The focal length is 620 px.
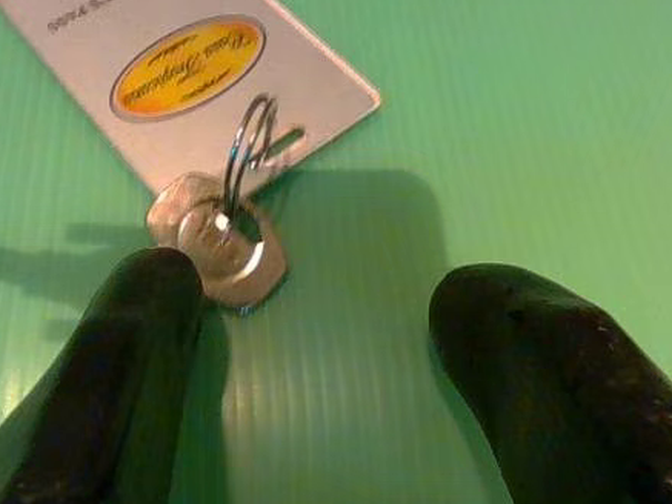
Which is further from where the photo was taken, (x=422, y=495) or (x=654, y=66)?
(x=654, y=66)

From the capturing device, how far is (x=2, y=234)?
0.385 feet

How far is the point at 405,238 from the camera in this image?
0.122m

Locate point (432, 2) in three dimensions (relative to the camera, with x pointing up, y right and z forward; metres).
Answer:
(0.058, 0.022, 0.146)

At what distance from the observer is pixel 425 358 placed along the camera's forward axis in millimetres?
111

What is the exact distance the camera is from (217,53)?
0.135 metres

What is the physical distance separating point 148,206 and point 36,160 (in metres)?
0.027

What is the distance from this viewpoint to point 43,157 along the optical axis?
12.5cm

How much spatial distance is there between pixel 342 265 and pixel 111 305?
0.162ft

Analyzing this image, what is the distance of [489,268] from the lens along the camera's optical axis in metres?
0.100

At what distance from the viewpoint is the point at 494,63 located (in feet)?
0.457

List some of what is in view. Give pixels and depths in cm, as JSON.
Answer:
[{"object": "white tag", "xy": [183, 54], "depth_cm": 13.4}]

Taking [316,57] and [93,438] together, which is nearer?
[93,438]

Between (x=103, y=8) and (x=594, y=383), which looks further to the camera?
(x=103, y=8)

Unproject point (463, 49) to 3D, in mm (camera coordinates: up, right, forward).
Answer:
(45, 28, 140)

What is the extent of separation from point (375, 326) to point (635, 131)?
7.0cm

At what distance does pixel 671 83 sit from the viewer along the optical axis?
0.141m

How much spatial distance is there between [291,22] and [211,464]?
3.78 inches
